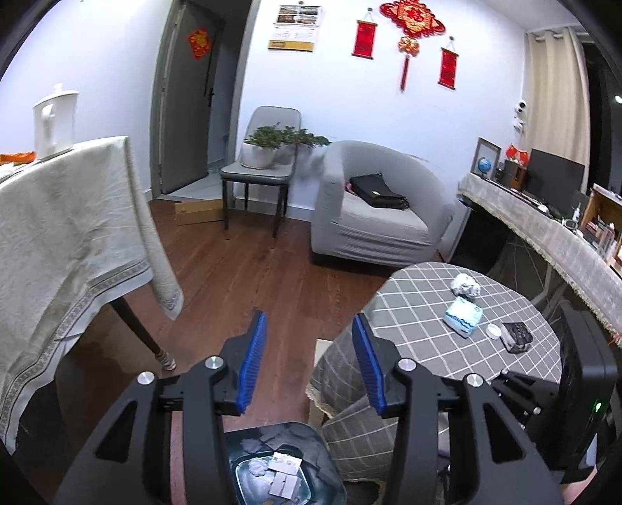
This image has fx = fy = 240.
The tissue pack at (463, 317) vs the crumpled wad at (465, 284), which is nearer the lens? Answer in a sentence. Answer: When the tissue pack at (463, 317) and the crumpled wad at (465, 284) are compared by distance to the camera, the closer is the tissue pack.
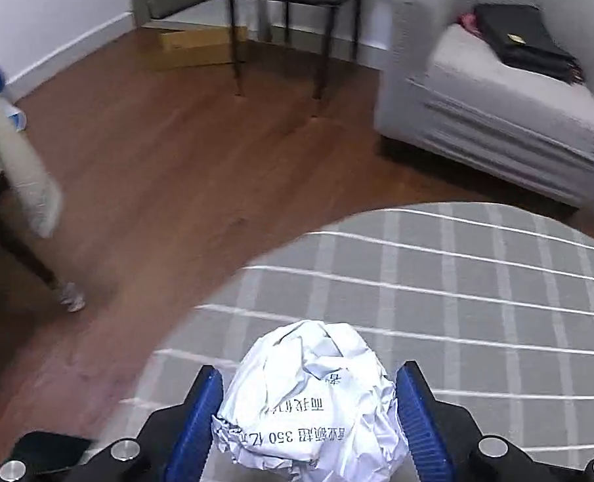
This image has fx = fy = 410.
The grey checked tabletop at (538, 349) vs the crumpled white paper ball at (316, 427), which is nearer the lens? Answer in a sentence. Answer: When the grey checked tabletop at (538, 349) and the crumpled white paper ball at (316, 427) are compared by distance to the camera, the closer is the crumpled white paper ball.
